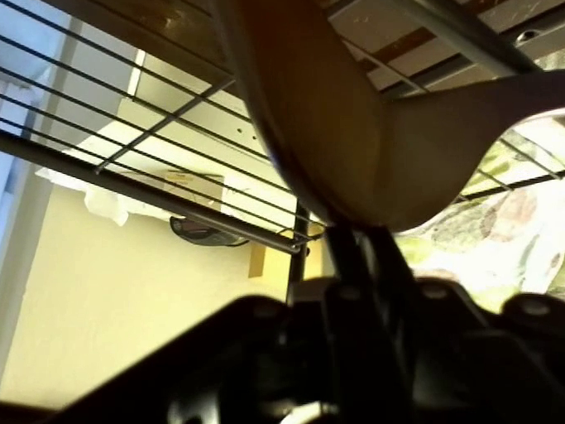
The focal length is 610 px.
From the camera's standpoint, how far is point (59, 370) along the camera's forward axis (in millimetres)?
1206

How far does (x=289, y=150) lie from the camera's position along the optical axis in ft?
0.537

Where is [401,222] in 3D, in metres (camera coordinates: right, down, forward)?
(0.035, 0.003, 0.181)

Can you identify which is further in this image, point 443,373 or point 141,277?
point 141,277

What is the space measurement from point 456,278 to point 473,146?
3.698ft

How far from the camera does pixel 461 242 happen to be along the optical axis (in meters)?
1.265

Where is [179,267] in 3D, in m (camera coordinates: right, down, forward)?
(-0.234, 0.125, 1.361)

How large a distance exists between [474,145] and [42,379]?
118.4 cm

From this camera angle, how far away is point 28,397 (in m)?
1.169

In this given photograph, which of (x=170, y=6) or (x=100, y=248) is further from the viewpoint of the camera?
(x=100, y=248)

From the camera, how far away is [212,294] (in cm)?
139.3

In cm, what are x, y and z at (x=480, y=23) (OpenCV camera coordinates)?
(7.8, -7.5, 24.2)

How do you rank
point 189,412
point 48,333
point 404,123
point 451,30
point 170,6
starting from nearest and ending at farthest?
point 189,412 → point 404,123 → point 451,30 → point 170,6 → point 48,333

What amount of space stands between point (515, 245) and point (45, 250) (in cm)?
97.3

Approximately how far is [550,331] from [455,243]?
1.184m

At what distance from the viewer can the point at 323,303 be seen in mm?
125

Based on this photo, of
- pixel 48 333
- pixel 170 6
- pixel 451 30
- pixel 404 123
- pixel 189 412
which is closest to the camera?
pixel 189 412

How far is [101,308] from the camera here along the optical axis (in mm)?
1267

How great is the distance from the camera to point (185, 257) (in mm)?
1370

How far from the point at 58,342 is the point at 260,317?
1211 millimetres

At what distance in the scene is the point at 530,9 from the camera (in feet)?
1.396

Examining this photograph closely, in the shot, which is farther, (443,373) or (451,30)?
(451,30)

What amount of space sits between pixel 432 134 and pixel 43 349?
3.853 ft
